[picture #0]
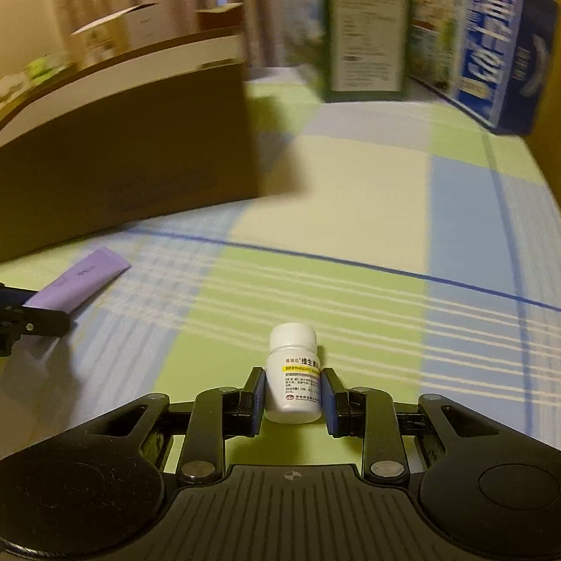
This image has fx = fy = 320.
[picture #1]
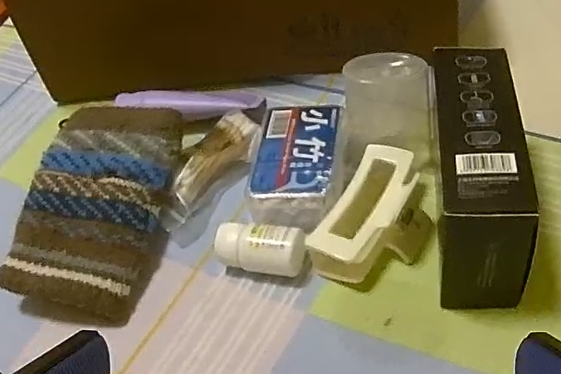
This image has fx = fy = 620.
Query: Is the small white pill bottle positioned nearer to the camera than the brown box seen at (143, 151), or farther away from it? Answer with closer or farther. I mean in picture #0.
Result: Closer
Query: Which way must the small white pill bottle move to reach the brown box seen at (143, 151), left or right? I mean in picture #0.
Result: Left
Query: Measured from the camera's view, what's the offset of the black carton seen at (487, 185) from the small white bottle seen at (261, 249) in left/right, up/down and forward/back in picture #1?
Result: 10.7 centimetres right, then 3.5 centimetres up, then 6.4 centimetres back
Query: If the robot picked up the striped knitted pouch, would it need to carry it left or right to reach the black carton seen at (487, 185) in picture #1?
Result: Right
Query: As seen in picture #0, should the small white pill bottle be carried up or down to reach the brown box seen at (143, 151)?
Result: Up
